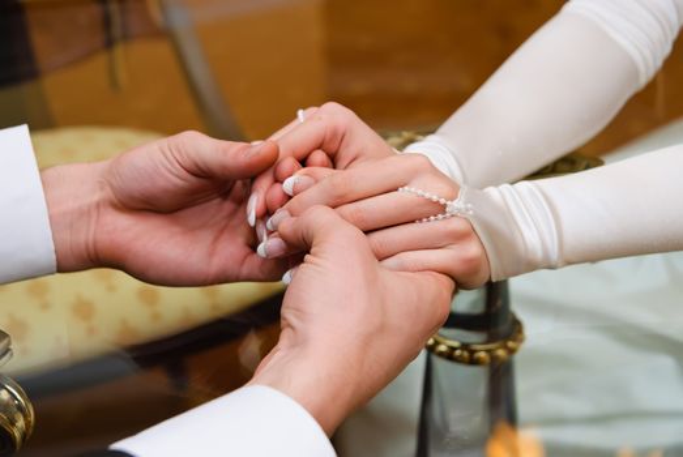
> How long is the gold metal ornament seen at <478, 349> at its longest point in m? Format: JSON
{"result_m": 0.070}
> Tell me how far into the scene the gold metal ornament seen at <478, 349> sits, measured from the camera. In m, please. Format: JSON
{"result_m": 1.027}
